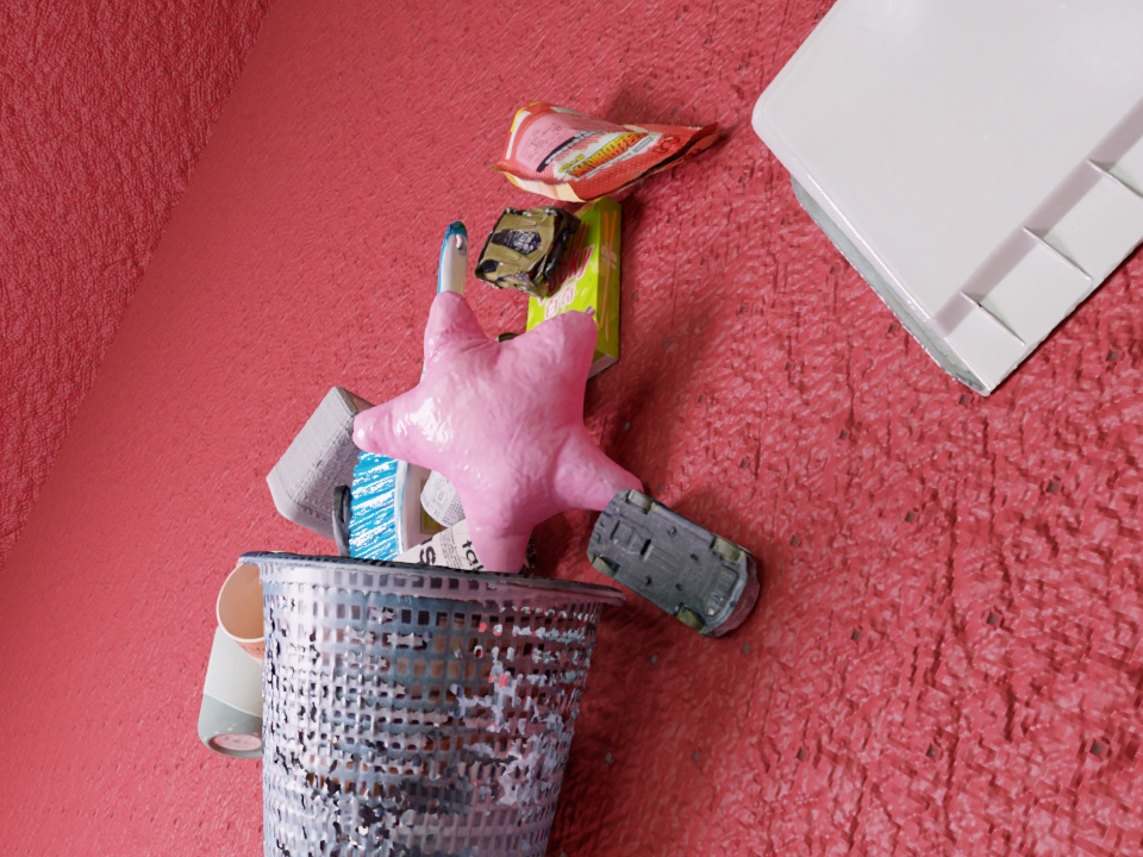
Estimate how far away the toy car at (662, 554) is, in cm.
62.5
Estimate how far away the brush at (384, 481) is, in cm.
90.6
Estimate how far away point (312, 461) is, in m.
0.966
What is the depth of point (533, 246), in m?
0.864
